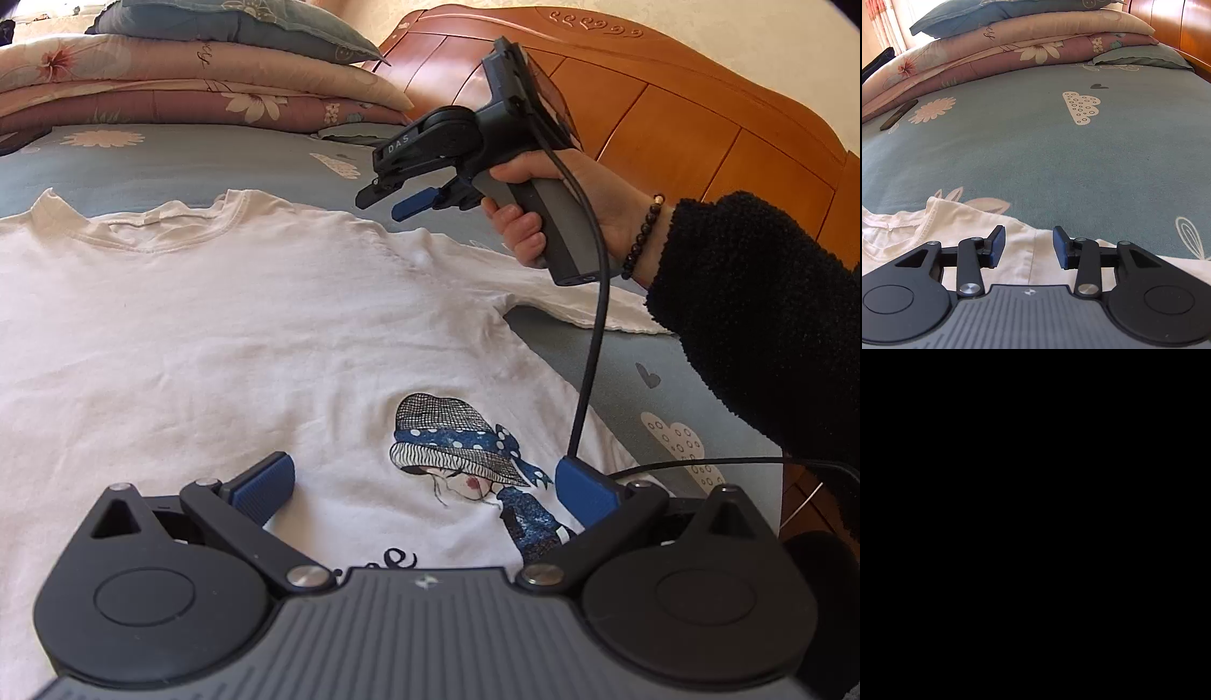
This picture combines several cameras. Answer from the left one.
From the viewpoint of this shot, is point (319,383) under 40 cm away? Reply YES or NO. YES.
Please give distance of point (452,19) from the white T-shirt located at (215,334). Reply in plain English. A straight line from point (452,19) to the white T-shirt located at (215,334) would be 155.5 cm long.
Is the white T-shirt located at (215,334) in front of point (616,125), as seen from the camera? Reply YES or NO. YES.
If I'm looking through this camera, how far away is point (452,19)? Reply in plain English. The depth of point (452,19) is 107.5 cm.
